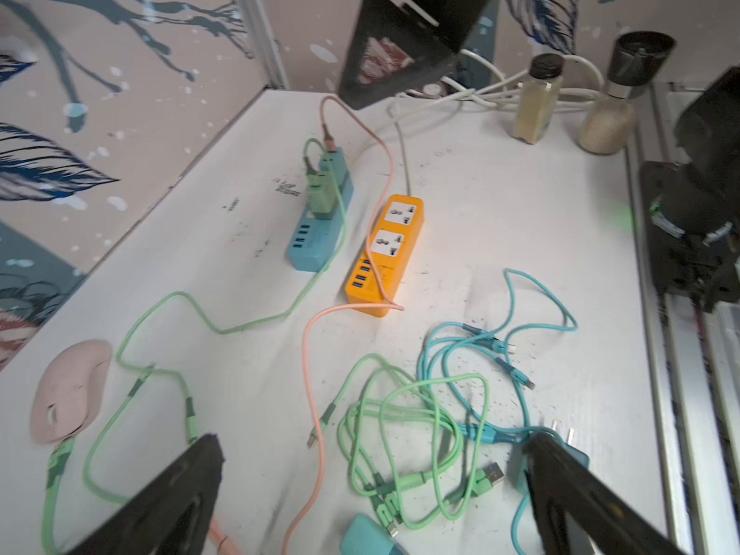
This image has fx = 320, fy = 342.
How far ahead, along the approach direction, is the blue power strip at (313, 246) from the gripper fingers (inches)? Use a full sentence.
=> Only counting the approach direction, the blue power strip at (313, 246) is forward of the fingertip plane by 12.1 in.
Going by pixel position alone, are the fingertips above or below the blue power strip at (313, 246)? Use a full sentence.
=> The fingertips appear below the blue power strip at (313, 246) in the picture.
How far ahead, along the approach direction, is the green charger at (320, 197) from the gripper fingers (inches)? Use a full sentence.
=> Only counting the approach direction, the green charger at (320, 197) is forward of the fingertip plane by 12.8 in.
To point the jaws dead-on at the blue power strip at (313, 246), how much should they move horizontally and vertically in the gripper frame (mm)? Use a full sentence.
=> The alignment correction needed for the blue power strip at (313, 246) in the end effector's frame is 74 mm to the left and 71 mm down.
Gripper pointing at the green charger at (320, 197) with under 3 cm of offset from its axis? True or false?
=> False.
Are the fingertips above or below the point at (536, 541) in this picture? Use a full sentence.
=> The fingertips appear above the point at (536, 541) in the picture.
